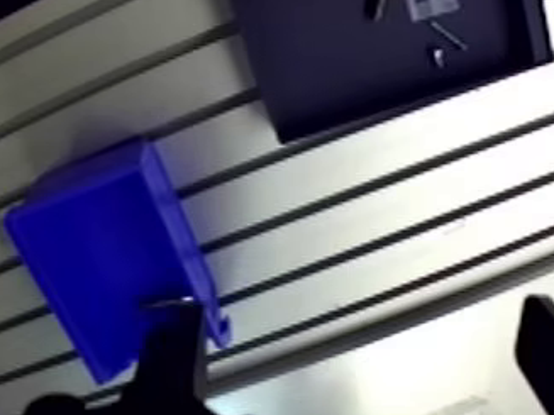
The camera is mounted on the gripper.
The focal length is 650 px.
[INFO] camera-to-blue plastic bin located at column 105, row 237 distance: 497 millimeters.
